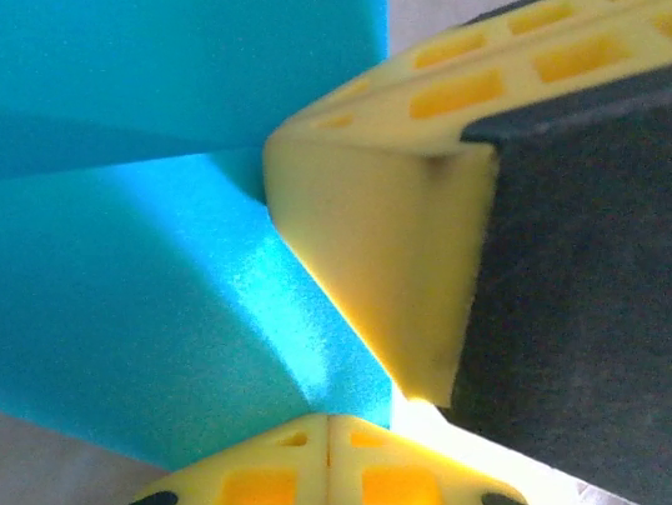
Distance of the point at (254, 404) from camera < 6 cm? Nope.
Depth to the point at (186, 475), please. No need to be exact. 7 cm.
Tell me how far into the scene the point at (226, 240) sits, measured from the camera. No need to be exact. 7 cm.
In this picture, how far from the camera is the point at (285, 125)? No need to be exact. 7 cm.
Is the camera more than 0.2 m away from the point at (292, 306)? Nope.
